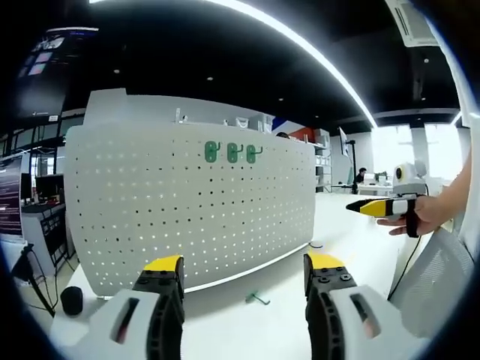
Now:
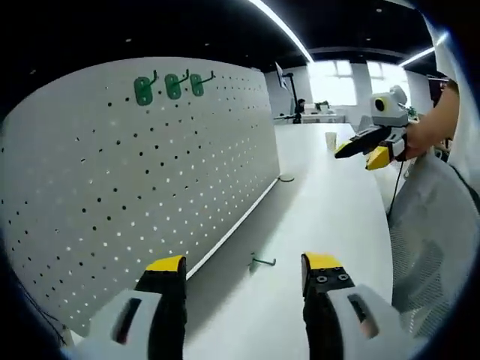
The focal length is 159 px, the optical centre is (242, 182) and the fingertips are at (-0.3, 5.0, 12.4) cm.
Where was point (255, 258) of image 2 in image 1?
[254, 295]
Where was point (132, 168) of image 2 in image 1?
[187, 200]
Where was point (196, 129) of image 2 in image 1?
[243, 187]
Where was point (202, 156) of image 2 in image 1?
[242, 208]
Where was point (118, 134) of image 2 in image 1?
[186, 176]
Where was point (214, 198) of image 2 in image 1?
[243, 241]
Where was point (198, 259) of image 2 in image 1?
[211, 280]
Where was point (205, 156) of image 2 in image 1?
[245, 209]
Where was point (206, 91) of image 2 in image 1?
[258, 160]
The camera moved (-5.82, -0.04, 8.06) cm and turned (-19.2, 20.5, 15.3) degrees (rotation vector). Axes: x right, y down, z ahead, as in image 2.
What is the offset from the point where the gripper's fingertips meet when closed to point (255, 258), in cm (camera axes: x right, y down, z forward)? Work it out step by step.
Match in image 1: (254, 295)
Lens distortion: too large to triangulate
Depth by eye ≈ 26.9 cm
Right of the camera ≈ 2.5 cm
Down from the camera ≈ 14.0 cm
From the fingertips = (right, down, depth) - fingertips = (2.5, 14.0, 26.9) - (-0.3, 5.0, 12.4) = (2.8, 9.0, 14.5) cm
Between the fingers? no
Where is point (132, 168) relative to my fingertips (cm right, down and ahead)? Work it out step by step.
Match in image 1: (187, 200)
Lens distortion: too large to triangulate
Depth by eye ≈ 16.5 cm
Right of the camera ≈ -13.8 cm
Down from the camera ≈ -1.8 cm
From the fingertips = (right, down, depth) - fingertips = (-13.8, -1.8, 16.5) - (-0.3, 5.0, 12.4) = (-13.5, -6.8, 4.1) cm
Between the fingers? no
